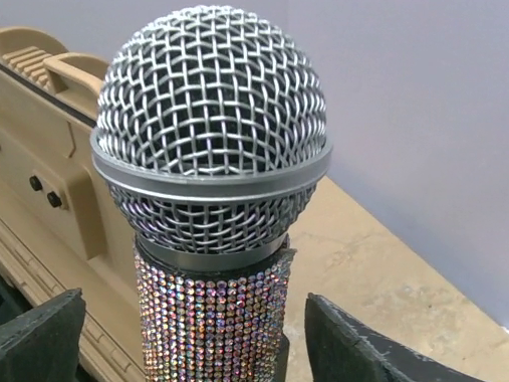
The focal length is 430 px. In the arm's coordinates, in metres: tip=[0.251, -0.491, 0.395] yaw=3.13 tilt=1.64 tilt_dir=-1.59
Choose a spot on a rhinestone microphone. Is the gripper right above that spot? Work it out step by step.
Rhinestone microphone: at (210, 144)
Spot straight below the gripper: (195, 301)
Gap right in the picture ~ 0.013 m
Gap up in the picture ~ -0.017 m, after correcting for the viewing angle (in raw pixels, the point is above the landing spot)
Picture right, in the arm's axes = (cos(yaw), sin(yaw)) = (cos(3.13), sin(3.13)) = (-1.000, 0.012)
Picture up, in the arm's axes = (-sin(yaw), cos(yaw)) = (-0.012, -1.000)
Move = gap right * picture right + gap up * picture up = 0.013 * (-1.000, 0.012) + (-0.017) * (-0.012, -1.000) = (-0.013, 0.017) m
New position = tip + move = (0.251, -0.491) + (-0.013, 0.017) = (0.238, -0.474) m
Distance to move = sqrt((-0.013)**2 + 0.017**2) = 0.021 m
Lined up (within 0.02 m)? 0.021 >= 0.02, so no
